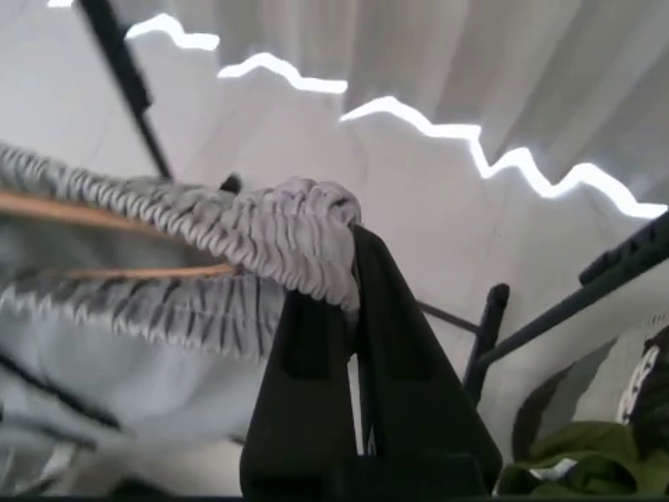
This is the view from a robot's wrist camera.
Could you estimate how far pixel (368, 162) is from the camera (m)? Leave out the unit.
1.236
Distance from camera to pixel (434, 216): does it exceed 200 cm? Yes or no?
No
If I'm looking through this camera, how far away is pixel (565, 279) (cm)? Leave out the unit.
112.3
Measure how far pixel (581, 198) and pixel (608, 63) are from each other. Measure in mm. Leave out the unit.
372
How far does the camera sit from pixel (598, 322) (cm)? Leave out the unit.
107.7
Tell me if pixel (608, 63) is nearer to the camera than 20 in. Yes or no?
No
